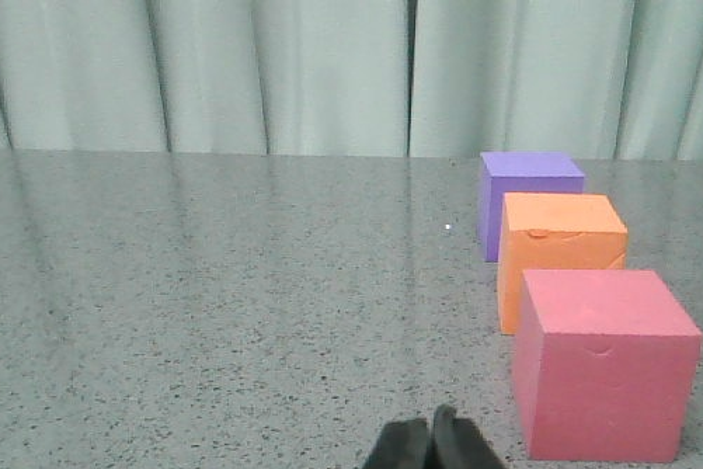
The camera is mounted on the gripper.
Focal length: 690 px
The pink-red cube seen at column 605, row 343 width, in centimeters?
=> In reality, the pink-red cube seen at column 605, row 343 is 7.8 cm wide.
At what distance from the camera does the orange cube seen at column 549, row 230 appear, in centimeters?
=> The depth of the orange cube seen at column 549, row 230 is 34.8 cm.
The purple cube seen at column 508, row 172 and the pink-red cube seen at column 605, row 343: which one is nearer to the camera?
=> Looking at the purple cube seen at column 508, row 172 and the pink-red cube seen at column 605, row 343, the camera sits closer to the pink-red cube.
